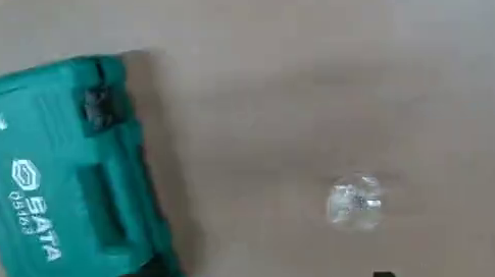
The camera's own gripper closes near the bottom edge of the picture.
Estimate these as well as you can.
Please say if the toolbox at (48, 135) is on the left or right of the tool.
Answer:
Left, judging by the image.
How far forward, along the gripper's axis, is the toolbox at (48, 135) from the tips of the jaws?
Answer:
Roughly 0.311 m ahead of the tips.
